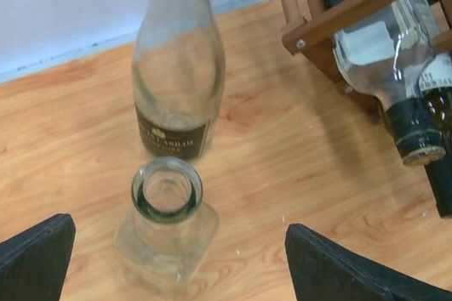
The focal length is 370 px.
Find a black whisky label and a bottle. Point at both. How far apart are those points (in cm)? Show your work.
Black whisky label: at (177, 143), depth ≈ 35.3 cm
Bottle: at (177, 65), depth ≈ 27.1 cm
Difference in the image plane ≈ 4.9 cm
Depth difference = 35.3 - 27.1 = 8.2 cm
Straight-line distance = √(difference in the image plane² + depth difference²) = √(4.9² + 8.2²) = 9.6 cm
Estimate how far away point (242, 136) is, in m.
0.45
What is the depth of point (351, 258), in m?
0.10
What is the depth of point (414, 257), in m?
0.40
